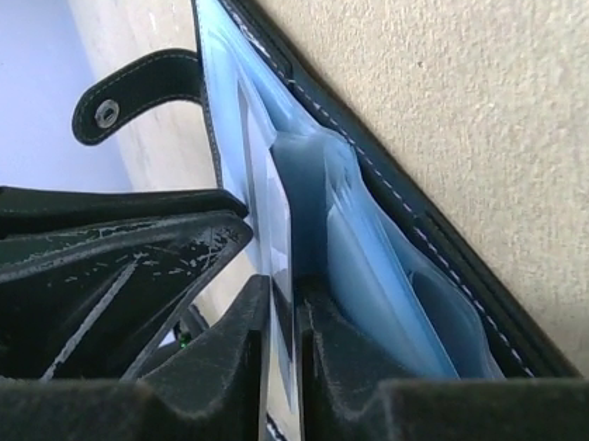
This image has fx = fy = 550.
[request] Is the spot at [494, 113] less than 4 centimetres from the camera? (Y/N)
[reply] N
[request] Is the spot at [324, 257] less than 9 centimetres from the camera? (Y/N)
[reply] N
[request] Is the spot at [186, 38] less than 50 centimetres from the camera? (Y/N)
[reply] Y
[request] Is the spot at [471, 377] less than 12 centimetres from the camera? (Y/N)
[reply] Y
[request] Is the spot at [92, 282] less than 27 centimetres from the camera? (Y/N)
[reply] Y
